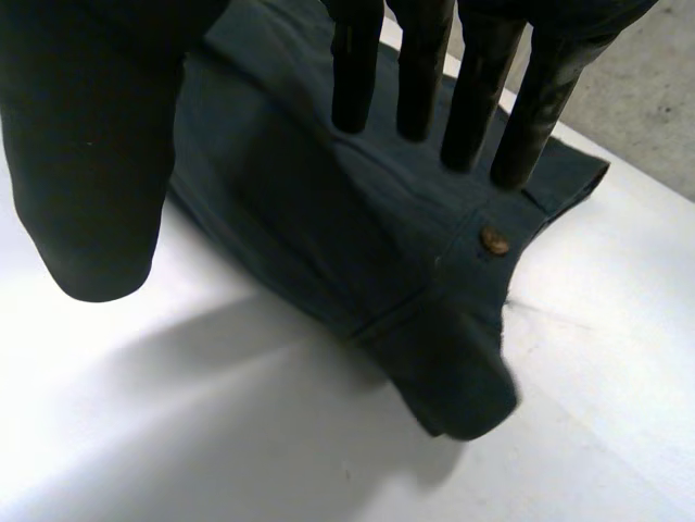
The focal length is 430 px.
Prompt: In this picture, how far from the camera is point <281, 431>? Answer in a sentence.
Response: From where the picture was taken, point <281, 431> is about 5.3 in away.

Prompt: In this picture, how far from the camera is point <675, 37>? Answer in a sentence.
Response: Point <675, 37> sits 20.9 in from the camera.

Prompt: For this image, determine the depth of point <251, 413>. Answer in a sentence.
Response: Point <251, 413> appears at a camera distance of 5.3 in.

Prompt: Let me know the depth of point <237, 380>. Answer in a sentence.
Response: Measured from the camera, point <237, 380> is 5.6 in away.

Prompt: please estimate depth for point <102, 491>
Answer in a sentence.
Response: The camera is separated from point <102, 491> by 4.3 in.

